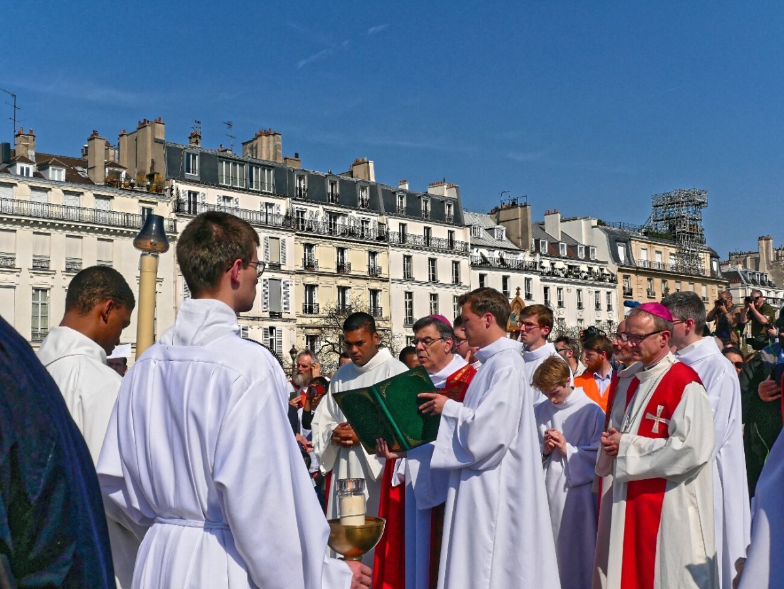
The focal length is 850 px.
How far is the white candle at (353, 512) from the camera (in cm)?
313.7
